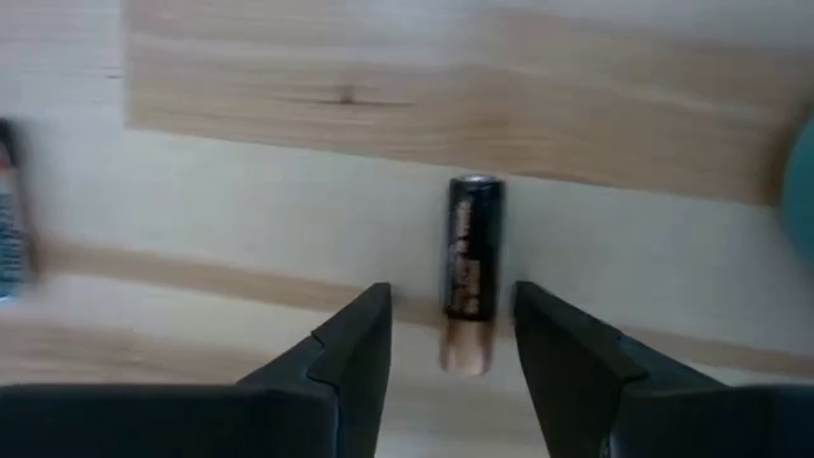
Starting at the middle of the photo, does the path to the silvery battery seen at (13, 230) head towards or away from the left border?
towards
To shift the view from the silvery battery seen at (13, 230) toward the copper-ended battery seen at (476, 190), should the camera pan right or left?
right
